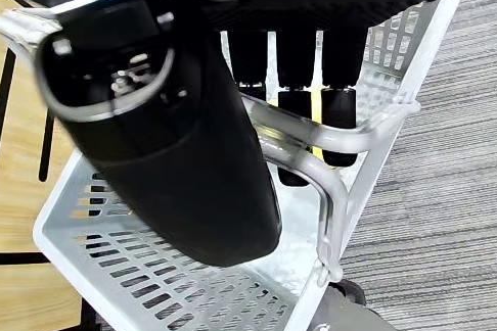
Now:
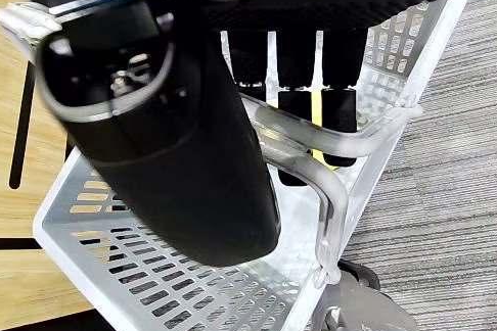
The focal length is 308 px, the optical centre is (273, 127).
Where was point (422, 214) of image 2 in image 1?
[408, 228]
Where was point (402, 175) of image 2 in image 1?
[388, 189]
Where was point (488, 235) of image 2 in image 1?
[471, 250]
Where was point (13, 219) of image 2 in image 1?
out of view
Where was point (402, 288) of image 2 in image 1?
[388, 304]
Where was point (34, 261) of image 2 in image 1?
[2, 276]
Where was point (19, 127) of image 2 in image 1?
out of view
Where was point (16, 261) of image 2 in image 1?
out of view
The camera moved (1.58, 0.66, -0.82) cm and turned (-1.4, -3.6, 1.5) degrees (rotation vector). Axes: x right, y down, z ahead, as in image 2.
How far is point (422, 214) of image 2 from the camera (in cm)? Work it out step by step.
Match in image 1: (408, 228)
Lens distortion: small
Without the rotation = (408, 228) rotated by (1.4, 3.6, -1.5) degrees = (433, 219)
Disparity in x = 433 - 422 = 11 px
Pixels from centre = 433 - 273 = 160 px
Depth = (focal length * move right - pixels from centre * move ahead) / disparity = (308 * 1.58 - 160 * (-0.82)) / 11 = (486.64 - (-131.2)) / 11 = 617.84 / 11 = 56.2 cm
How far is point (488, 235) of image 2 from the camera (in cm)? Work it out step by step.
Match in image 1: (471, 250)
Lens distortion: small
Without the rotation = (471, 250) rotated by (1.4, 3.6, -1.5) degrees = (501, 241)
Disparity in x = 501 - 488 = 13 px
Pixels from centre = 501 - 273 = 228 px
Depth = (focal length * move right - pixels from centre * move ahead) / disparity = (308 * 1.58 - 228 * (-0.82)) / 13 = (486.64 - (-186.96)) / 13 = 673.6 / 13 = 51.8 cm
